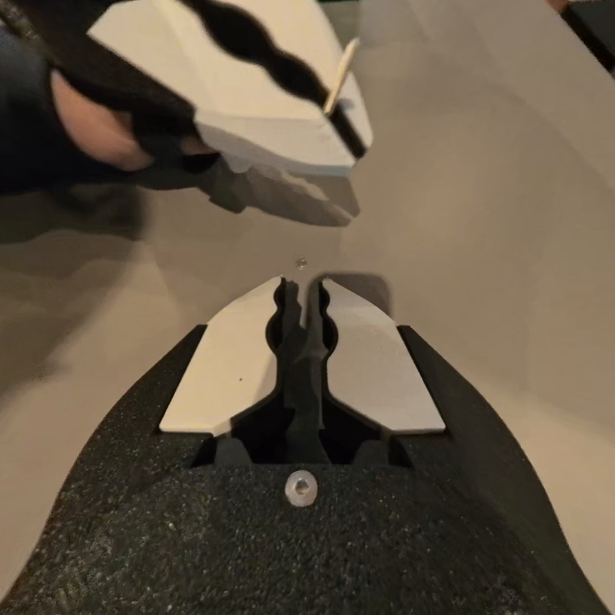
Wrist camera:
(1) depth of the tiny nut at (301, 262)
Report lengths in mm.
Solution: 166
(2) Camera distance of the surface at (398, 110), in mm?
Solution: 214
(3) How far away does the surface at (448, 31) sit from the point where this was shot, in mm?
Solution: 252
(4) what is distance between the tiny nut at (301, 262) and the surface at (73, 381)
Report lengths in mm.
Solution: 138
(5) How far into the scene is the surface at (389, 527), counting from the camera, in mm?
Solution: 45
(6) What is the depth value of the surface at (415, 303), in mm?
Solution: 160
